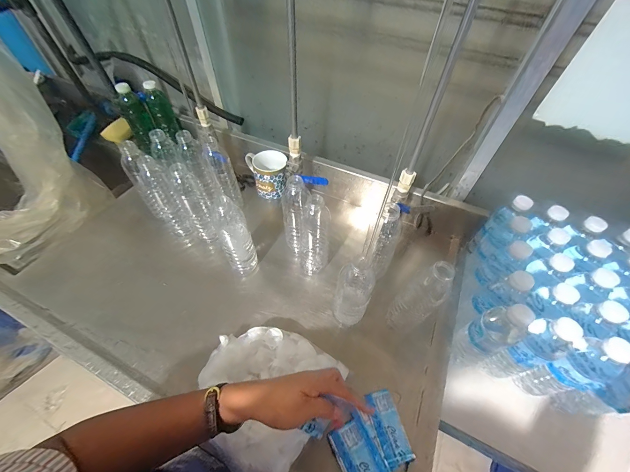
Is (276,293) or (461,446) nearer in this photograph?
(276,293)

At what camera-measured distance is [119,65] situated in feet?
2.65

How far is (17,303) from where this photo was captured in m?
0.57

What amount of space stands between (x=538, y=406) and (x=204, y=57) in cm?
106.7

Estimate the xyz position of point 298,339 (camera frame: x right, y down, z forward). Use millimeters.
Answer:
(-30, 190, 493)

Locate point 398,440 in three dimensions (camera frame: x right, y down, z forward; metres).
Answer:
(0.132, 0.325, 0.428)

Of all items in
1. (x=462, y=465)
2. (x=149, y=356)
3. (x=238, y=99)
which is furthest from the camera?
(x=462, y=465)

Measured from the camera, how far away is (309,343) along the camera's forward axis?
0.49 meters

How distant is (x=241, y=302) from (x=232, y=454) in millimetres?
263

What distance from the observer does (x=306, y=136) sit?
2.462 ft

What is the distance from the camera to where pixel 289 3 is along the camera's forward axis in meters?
0.40

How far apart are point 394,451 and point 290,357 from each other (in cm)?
21.4

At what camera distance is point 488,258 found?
51.4 cm

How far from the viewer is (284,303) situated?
1.907 ft

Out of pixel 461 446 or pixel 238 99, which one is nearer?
pixel 238 99

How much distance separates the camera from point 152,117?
754 mm

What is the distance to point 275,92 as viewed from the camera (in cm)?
74.2

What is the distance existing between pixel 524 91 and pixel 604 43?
0.10 meters

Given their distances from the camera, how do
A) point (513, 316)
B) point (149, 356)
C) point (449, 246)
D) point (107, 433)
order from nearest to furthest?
1. point (107, 433)
2. point (513, 316)
3. point (149, 356)
4. point (449, 246)

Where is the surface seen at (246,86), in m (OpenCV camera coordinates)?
(-0.189, -0.413, 0.742)

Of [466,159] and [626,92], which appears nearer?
[626,92]

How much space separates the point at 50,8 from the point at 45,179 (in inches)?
22.91

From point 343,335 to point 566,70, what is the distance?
57.3 centimetres
